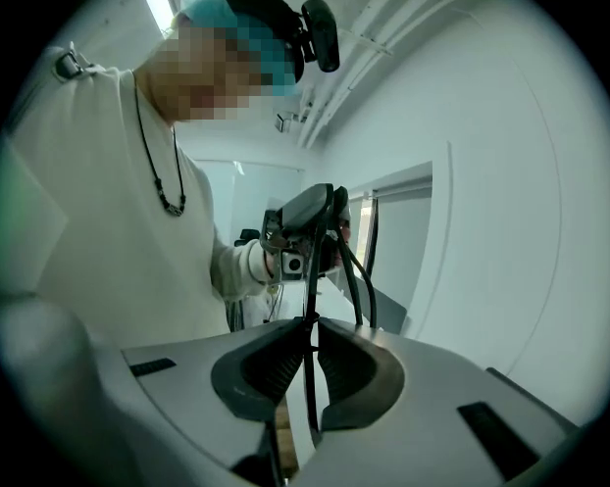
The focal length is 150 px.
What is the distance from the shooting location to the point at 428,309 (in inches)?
22.18

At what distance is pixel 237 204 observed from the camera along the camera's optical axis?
8.041 ft

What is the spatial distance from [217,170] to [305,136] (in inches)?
63.85

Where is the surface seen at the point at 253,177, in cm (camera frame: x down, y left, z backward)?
(-116.4, 91.5, -242.5)

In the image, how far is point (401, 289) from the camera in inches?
38.10

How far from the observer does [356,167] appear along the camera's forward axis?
1.361 meters

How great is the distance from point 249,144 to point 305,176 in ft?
3.856

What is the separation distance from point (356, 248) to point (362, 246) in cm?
11.5

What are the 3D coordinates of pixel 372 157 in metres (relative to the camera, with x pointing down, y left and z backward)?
(-0.758, -0.581, -1.113)

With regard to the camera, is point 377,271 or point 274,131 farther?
point 274,131

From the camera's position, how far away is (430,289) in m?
0.567

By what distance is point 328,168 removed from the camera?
216.3 cm

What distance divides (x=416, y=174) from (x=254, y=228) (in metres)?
2.436

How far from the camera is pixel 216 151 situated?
2169mm

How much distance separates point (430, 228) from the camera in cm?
59.7

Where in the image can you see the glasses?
[310, 288]

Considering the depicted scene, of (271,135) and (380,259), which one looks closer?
(380,259)

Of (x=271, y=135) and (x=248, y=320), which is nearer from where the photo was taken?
(x=248, y=320)
